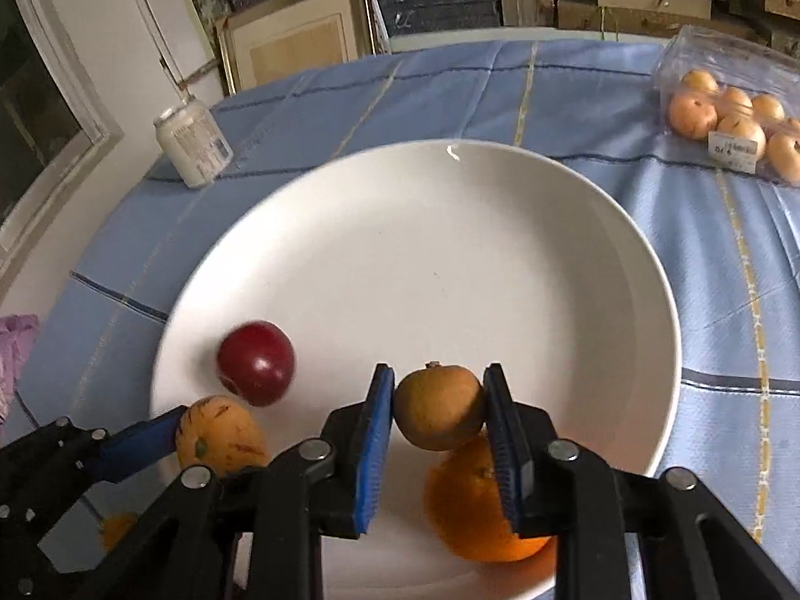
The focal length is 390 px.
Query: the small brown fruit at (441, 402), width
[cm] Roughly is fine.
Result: 3 centimeters
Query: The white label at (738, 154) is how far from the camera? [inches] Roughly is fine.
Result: 8 inches
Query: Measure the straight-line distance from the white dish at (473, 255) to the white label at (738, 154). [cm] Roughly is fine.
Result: 22 centimeters
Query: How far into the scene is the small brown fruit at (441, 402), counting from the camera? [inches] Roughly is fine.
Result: 4 inches
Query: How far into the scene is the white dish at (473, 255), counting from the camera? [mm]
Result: 217 millimeters
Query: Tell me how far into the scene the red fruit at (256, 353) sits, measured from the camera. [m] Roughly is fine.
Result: 0.16 meters
